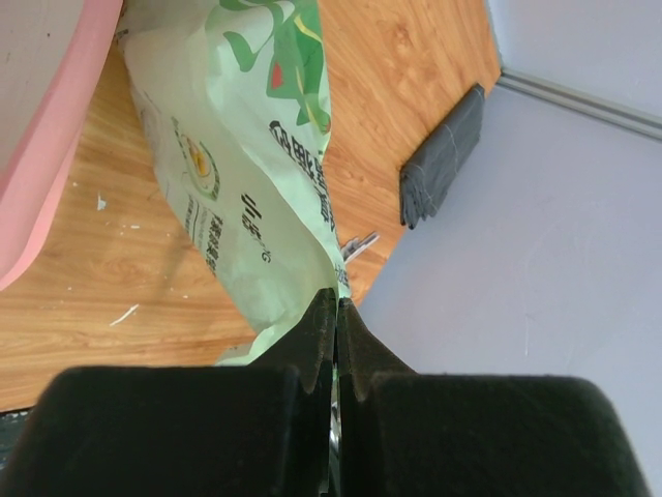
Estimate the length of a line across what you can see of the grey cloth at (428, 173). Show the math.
Physical size ~ 28.9 cm
Opposite edges: (401, 221), (479, 86)
Size in the image = sqrt((479 - 401)**2 + (221 - 86)**2) = 156 px
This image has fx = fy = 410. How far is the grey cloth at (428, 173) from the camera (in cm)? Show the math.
Depth = focal length * physical size / size in the image = 410 * 28.9 / 156 = 76.0 cm
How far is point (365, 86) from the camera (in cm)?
52.8
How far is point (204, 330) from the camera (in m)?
0.542
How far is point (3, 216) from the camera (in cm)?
20.5
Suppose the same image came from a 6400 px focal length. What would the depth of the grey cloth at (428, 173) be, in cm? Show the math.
Depth = focal length * physical size / size in the image = 6400 * 28.9 / 156 = 1185.6 cm
